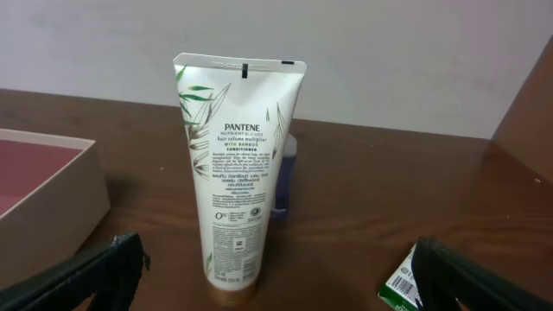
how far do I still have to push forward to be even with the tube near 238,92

93 millimeters.

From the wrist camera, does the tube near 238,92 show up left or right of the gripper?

That's left.

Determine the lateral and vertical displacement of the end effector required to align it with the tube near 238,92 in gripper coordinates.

You'd move 21 millimeters to the left and 36 millimeters up.

